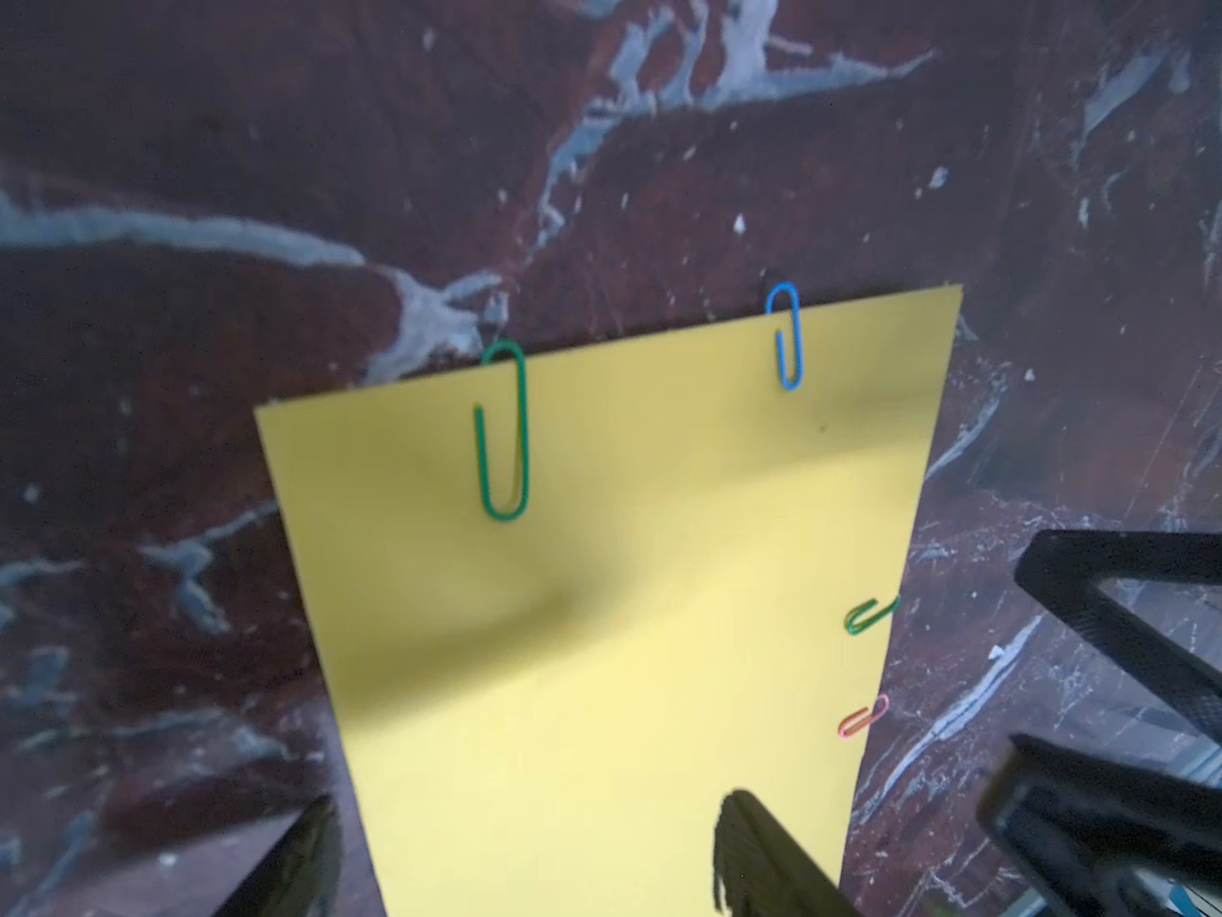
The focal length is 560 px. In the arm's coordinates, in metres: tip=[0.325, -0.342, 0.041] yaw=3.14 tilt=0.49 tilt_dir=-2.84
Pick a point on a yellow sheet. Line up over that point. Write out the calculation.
Yellow sheet: pixel (598, 651)
Spot straight below the gripper: (485, 732)
Offset right in the image ≈ 0.026 m
Offset up in the image ≈ 0.010 m
Image right, in the arm's axes = (cos(yaw), sin(yaw)) = (cos(3.14), sin(3.14)) = (-1.000, 0.002)
Image up, in the arm's axes = (-sin(yaw), cos(yaw)) = (-0.002, -1.000)
Move = offset right * image right + offset up * image up = 0.026 * (-1.000, 0.002) + 0.010 * (-0.002, -1.000) = (-0.026, -0.010) m
Target = tip + move = (0.325, -0.342) + (-0.026, -0.010) = (0.299, -0.352) m
Distance to move = sqrt((-0.026)^2 + (-0.010)^2) = 0.028 m
Lined up to begin with (within 0.02 m)? 0.028 >= 0.02, so no
